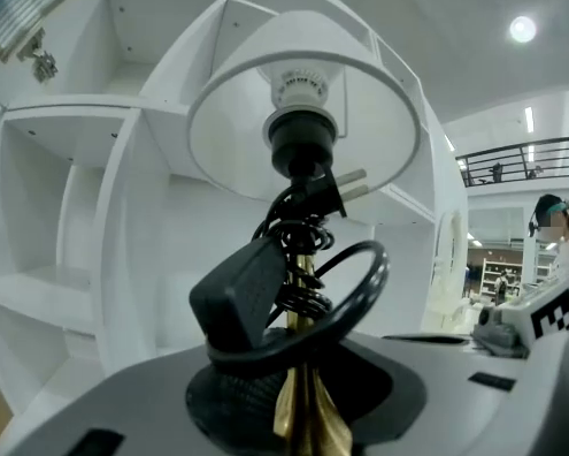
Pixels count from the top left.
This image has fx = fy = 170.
**distance camera the spot at pixel 333,291
Use inches.**
around 20.5 inches

**does the spot at pixel 350,215 sit further than 28 inches away from the lens
Write 1 for yes and 0 for no.**
0

**Could you estimate how far the spot at pixel 187,99 is from the camera? Use inches.**
around 10.7 inches

**closest to cam between the spot at pixel 459,282 and the spot at pixel 179,265?**
the spot at pixel 179,265

**Estimate the distance that separates the spot at pixel 459,282 and the spot at pixel 179,265. Use inches.**
around 69.4 inches

**what depth is the spot at pixel 331,295 at
Use inches.**
around 20.4 inches

**Camera-to-spot at pixel 158,244 range? Use inches.**
around 12.5 inches

